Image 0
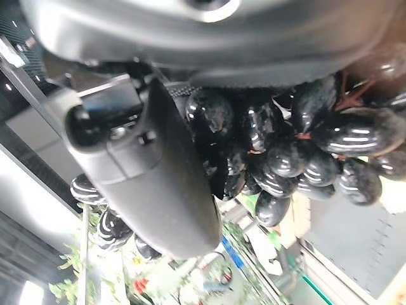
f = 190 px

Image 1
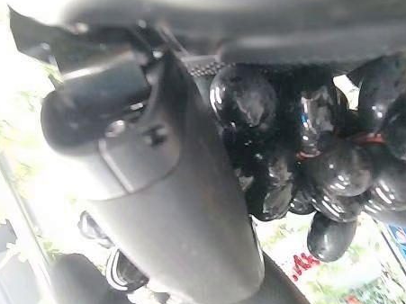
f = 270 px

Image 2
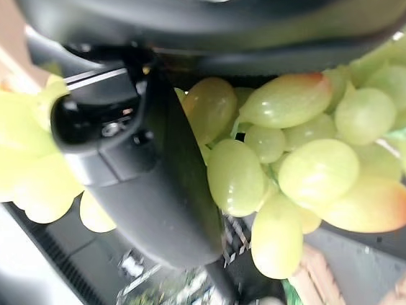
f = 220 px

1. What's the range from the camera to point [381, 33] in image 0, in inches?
2.8 inches
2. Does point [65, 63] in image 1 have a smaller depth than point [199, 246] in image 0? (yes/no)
yes
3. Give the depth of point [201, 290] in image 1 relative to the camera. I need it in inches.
3.8 inches
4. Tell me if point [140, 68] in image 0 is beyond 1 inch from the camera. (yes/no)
yes
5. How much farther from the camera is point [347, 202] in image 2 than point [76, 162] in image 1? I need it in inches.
0.9 inches
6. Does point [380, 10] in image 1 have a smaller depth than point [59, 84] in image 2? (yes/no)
yes
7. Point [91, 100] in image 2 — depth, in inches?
2.4 inches
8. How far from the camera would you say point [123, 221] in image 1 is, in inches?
3.0 inches
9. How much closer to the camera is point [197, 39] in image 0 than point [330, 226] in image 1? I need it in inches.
2.0 inches
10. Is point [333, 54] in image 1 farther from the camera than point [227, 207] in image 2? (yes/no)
no
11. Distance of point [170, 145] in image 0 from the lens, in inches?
2.6 inches
